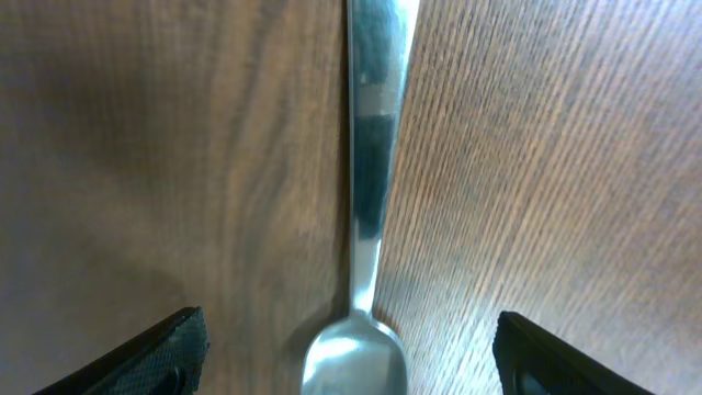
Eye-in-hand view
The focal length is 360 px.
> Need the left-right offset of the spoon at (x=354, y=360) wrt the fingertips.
3 millimeters to the right
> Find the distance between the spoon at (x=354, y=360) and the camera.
~138 millimeters
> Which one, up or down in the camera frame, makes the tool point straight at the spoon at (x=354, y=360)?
down
